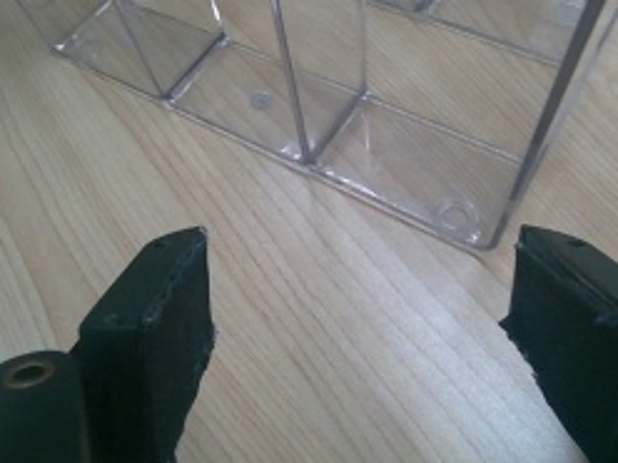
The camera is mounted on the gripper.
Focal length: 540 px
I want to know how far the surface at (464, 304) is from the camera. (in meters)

0.192

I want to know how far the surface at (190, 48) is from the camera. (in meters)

0.269

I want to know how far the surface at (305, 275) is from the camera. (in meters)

0.205

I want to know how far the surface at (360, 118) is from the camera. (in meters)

0.236

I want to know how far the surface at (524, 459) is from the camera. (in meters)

0.167

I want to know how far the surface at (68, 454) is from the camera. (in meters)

0.054

